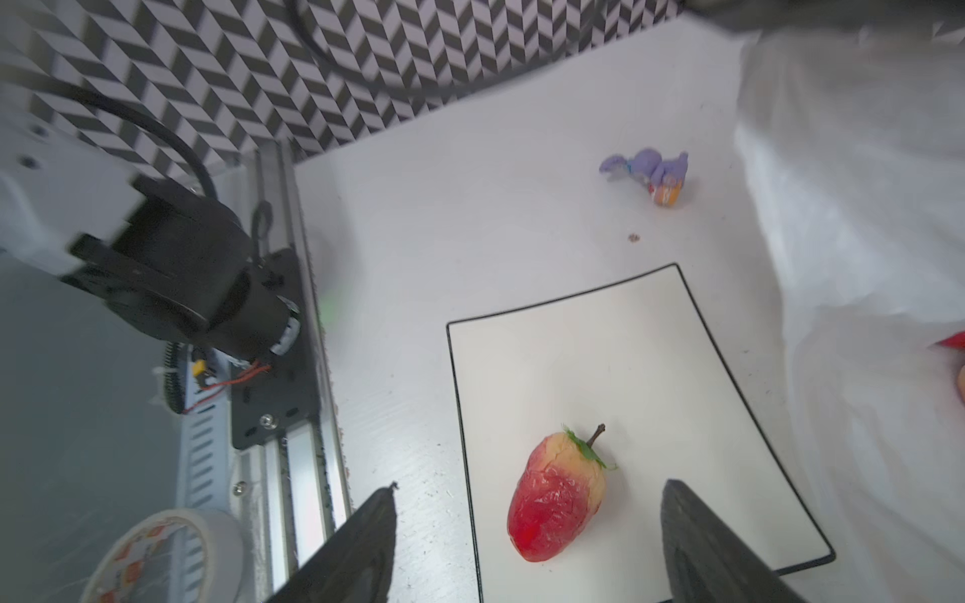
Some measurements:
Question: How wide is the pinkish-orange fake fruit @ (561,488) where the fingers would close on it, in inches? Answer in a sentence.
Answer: The pinkish-orange fake fruit @ (561,488) measures 2.0 in across.

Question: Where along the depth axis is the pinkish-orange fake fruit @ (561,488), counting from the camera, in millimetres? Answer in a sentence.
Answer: The range from the camera to the pinkish-orange fake fruit @ (561,488) is 206 mm.

